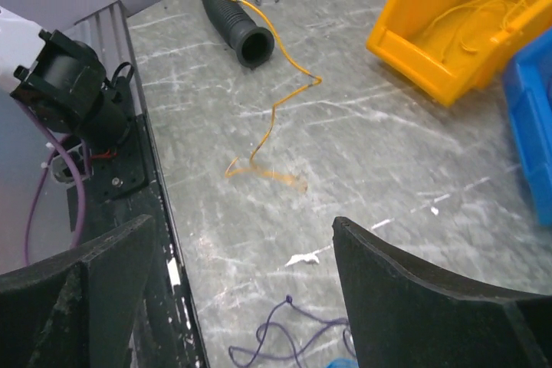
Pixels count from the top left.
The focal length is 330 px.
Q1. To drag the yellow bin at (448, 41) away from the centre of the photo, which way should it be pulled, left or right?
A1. Right

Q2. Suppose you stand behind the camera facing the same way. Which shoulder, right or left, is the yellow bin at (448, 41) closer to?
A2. Right

